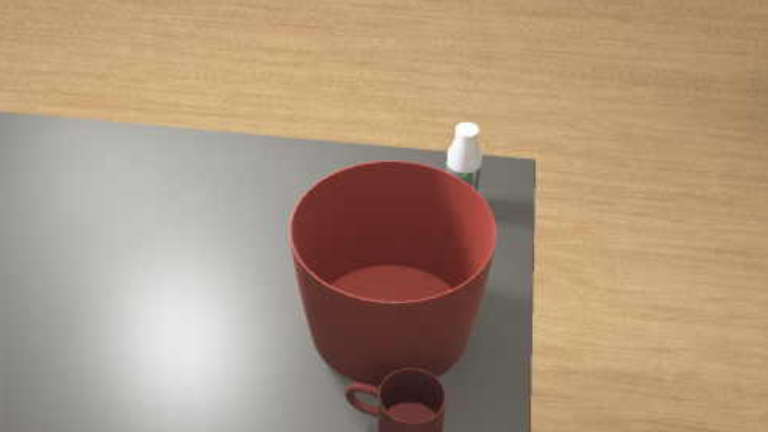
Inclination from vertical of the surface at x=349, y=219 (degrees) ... 6
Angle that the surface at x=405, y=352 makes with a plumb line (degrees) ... 7
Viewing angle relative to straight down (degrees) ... 47
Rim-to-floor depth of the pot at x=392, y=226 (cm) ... 16.6
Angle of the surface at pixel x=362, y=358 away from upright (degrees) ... 7
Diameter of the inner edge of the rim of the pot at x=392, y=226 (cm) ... 23.4
